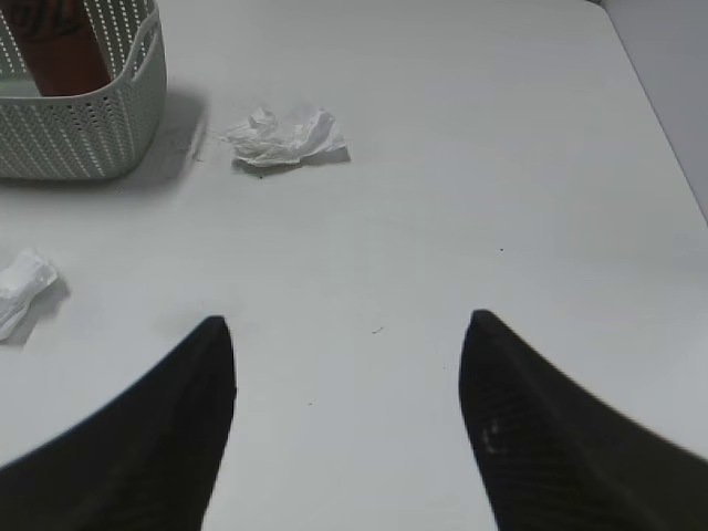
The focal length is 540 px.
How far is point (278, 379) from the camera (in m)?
0.337
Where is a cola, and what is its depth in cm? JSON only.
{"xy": [61, 43], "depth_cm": 37.8}
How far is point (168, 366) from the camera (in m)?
0.095
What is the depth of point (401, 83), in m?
0.528
